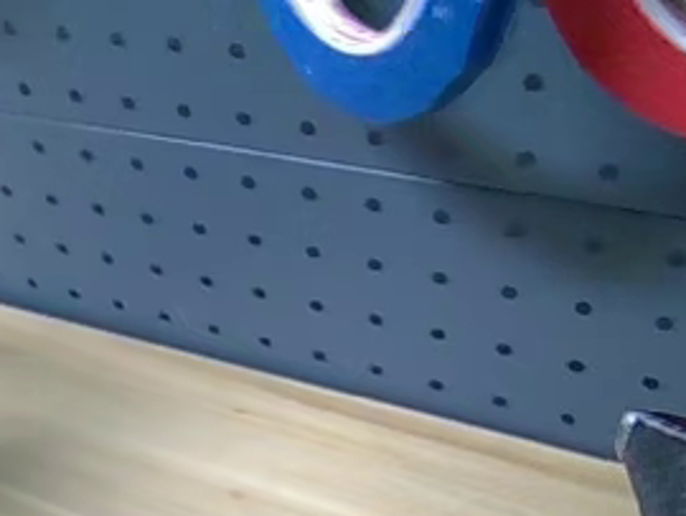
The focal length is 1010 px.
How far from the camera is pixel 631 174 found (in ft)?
1.083

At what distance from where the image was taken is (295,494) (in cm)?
36.5

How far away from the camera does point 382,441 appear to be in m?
0.383

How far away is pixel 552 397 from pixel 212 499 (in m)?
0.137

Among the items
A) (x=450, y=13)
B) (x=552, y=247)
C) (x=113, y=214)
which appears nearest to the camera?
(x=450, y=13)

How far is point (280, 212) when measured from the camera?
1.310 feet

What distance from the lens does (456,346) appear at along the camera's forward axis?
40.3cm

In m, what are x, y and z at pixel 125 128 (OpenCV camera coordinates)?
(-0.088, -0.052, 0.404)

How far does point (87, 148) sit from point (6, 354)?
0.100 m

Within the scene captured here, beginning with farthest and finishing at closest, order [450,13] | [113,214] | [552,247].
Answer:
[113,214] > [552,247] > [450,13]

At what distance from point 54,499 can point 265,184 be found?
0.482ft

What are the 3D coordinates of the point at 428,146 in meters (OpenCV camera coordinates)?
(0.028, -0.037, 0.355)

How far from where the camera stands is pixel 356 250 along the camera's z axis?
0.396m

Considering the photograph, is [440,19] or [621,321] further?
[621,321]

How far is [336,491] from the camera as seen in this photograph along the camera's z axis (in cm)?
36.5

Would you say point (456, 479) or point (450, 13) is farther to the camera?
point (456, 479)

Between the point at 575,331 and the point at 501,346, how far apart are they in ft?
0.102

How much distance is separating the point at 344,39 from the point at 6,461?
21.7 cm

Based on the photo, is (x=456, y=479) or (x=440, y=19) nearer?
(x=440, y=19)

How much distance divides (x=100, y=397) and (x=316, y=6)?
197mm

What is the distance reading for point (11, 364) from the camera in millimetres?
429

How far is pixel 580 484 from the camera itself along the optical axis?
35.9 cm

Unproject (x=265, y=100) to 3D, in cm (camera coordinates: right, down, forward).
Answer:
(-2.9, -5.6, 36.9)
